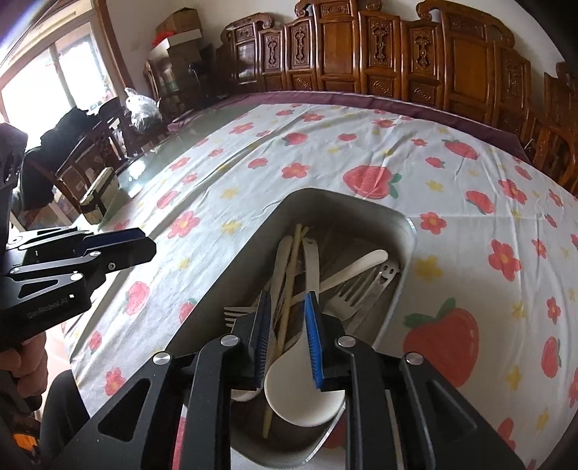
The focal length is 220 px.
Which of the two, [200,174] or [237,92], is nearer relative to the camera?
[200,174]

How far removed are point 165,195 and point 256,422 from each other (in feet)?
1.284

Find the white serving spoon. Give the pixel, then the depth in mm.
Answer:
(300, 394), 120 mm

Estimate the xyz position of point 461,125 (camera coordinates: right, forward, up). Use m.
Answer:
(0.700, 0.595, 0.479)

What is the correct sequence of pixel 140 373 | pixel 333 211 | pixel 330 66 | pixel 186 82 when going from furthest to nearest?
pixel 186 82
pixel 330 66
pixel 333 211
pixel 140 373

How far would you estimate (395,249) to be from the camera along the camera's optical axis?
190 mm

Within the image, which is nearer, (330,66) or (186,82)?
(330,66)

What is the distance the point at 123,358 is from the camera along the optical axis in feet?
0.586

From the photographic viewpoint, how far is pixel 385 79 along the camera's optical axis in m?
0.807

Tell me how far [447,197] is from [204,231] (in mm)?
330

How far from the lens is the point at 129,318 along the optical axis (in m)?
0.212

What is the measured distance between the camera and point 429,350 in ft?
0.462

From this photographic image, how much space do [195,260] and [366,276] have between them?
0.192m

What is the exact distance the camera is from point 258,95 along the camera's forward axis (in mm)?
1186

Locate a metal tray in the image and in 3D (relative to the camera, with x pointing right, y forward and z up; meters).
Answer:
(347, 197), at (0.054, 0.194, 0.042)

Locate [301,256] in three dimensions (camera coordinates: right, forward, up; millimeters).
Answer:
(13, 208, -11)

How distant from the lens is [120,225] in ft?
1.146

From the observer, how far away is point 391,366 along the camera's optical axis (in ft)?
0.222

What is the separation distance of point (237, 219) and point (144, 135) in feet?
5.308
